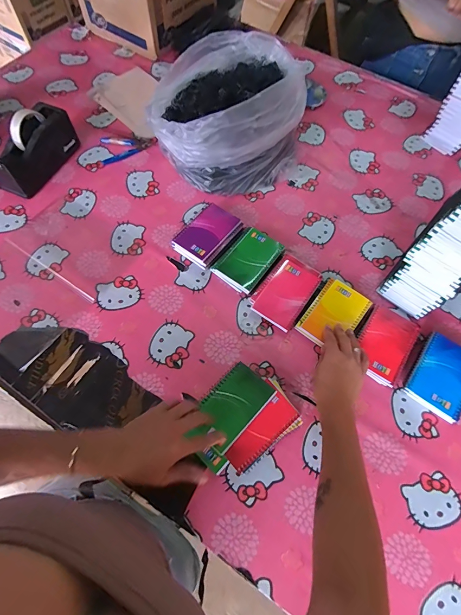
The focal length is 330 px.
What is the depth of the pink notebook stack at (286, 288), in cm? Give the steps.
Opposite edges: (304, 263), (267, 321)
Actual span ~ 13.4 cm
Span in pixels = sqrt((304 - 267)**2 + (321 - 263)**2) = 69 px
Depth = focal length * actual span / span in pixels = 330 * 13.4 / 69 = 64.1 cm
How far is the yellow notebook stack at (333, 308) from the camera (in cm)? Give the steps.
Opposite edges: (353, 289), (314, 343)
Actual span ~ 12.7 cm
Span in pixels = sqrt((353 - 314)**2 + (343 - 289)**2) = 67 px
Depth = focal length * actual span / span in pixels = 330 * 12.7 / 67 = 62.6 cm
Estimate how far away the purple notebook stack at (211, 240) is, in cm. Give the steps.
Opposite edges: (227, 212), (187, 259)
Actual span ~ 12.9 cm
Span in pixels = sqrt((227 - 187)**2 + (259 - 212)**2) = 62 px
Depth = focal length * actual span / span in pixels = 330 * 12.9 / 62 = 68.7 cm
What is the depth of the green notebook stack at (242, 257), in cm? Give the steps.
Opposite edges: (267, 235), (227, 284)
Actual span ~ 13.1 cm
Span in pixels = sqrt((267 - 227)**2 + (284 - 235)**2) = 63 px
Depth = focal length * actual span / span in pixels = 330 * 13.1 / 63 = 68.6 cm
